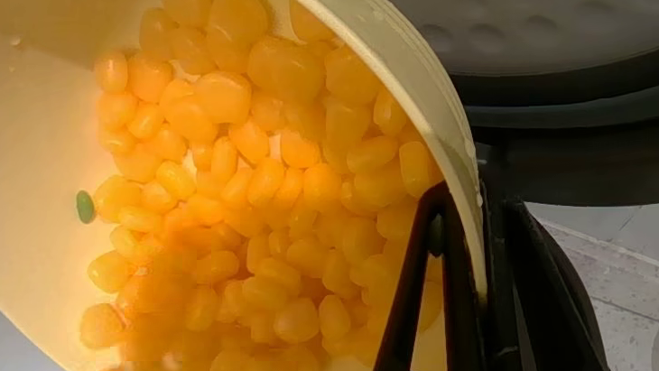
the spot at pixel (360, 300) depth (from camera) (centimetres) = 15.3
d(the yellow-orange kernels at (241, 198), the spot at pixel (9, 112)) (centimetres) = 6.2
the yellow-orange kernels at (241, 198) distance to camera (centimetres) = 16.2
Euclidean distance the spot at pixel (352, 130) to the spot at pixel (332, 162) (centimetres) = 1.1
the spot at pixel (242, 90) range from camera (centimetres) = 14.9
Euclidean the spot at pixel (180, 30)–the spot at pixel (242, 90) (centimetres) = 2.1
